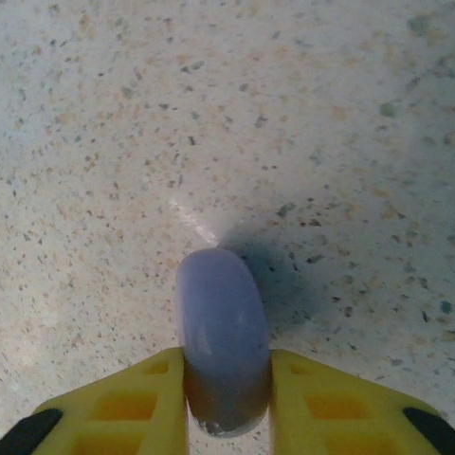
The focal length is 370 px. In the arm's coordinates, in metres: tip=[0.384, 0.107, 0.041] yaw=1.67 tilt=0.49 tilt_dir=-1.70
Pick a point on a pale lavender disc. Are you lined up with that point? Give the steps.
Pale lavender disc: at (221, 314)
Spot straight below the gripper: (229, 369)
Offset right in the image ≈ 0.000 m
Offset up in the image ≈ 0.018 m
Image right, in the arm's axes = (cos(yaw), sin(yaw)) = (cos(1.67), sin(1.67)) = (-0.099, 0.995)
Image up, in the arm's axes = (-sin(yaw), cos(yaw)) = (-0.995, -0.099)
Move = offset right · image right + offset up · image up = 0.000 · (-0.099, 0.995) + 0.018 · (-0.995, -0.099) = (-0.018, -0.002) m
Target = tip + move = (0.384, 0.107) + (-0.018, -0.002) = (0.366, 0.105) m
Length of the move = √((-0.018)² + (-0.002)²) = 0.018 m
Lined up (within 0.02 m)? 0.018 < 0.02, so yes
